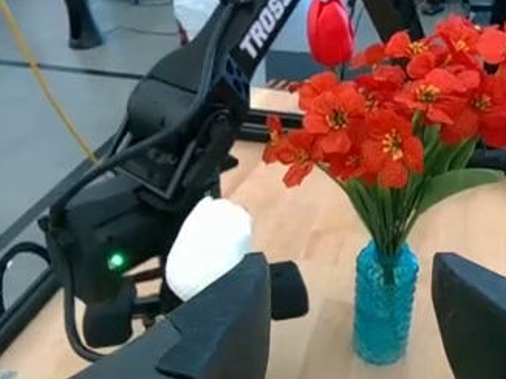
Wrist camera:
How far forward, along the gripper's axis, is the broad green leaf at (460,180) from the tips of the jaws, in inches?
8.4 in

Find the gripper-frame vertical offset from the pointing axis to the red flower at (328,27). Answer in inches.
Up: 1.8 in

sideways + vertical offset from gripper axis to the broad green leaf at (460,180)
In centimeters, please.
Right: 9.1 cm / down: 4.7 cm

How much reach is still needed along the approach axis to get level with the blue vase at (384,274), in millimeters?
285 mm

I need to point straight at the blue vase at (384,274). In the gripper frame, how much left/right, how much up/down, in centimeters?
Right: 5.7 cm / down: 15.6 cm

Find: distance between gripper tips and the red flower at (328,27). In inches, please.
10.1 in

